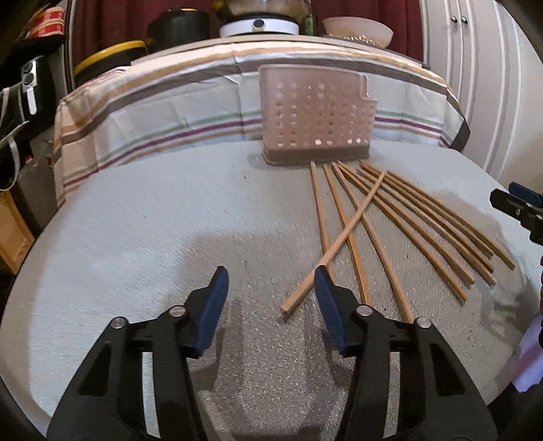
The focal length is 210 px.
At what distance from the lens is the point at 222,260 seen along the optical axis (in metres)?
0.169

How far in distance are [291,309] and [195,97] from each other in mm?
469

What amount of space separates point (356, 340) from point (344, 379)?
61 millimetres

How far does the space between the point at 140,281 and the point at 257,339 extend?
0.111m

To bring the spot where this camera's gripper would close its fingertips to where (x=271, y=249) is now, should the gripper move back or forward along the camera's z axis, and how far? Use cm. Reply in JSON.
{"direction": "forward", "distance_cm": 4.7}

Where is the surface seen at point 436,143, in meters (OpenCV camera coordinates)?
(0.514, -0.236, 0.466)

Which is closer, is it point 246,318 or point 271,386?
point 271,386

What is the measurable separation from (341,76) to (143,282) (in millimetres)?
334

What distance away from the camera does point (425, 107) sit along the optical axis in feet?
1.383

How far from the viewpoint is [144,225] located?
0.678 feet

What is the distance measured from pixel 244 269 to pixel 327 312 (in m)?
0.088

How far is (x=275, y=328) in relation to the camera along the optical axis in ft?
0.406

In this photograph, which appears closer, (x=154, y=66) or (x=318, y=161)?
(x=318, y=161)

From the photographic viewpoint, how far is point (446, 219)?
19.8cm

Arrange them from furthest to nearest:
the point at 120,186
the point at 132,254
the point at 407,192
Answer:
the point at 120,186, the point at 407,192, the point at 132,254

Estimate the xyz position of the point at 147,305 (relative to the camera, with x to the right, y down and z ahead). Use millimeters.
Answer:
(-97, 68, 133)

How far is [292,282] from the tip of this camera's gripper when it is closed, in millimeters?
29

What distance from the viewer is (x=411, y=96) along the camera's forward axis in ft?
1.358

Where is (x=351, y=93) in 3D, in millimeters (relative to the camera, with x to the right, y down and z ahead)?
(115, -183, 247)

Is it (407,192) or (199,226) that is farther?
(407,192)

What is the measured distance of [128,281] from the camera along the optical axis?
149mm

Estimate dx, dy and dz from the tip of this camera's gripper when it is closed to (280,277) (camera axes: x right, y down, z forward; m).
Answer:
(0.007, 0.010, 0.025)

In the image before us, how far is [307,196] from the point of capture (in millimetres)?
239

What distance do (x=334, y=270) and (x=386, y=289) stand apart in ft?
0.151

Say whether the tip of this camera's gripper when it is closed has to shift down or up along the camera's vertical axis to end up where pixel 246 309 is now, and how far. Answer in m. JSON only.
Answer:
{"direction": "down", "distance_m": 0.028}

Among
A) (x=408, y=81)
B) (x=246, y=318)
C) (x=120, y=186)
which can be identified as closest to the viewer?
(x=246, y=318)

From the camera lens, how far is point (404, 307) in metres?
0.120
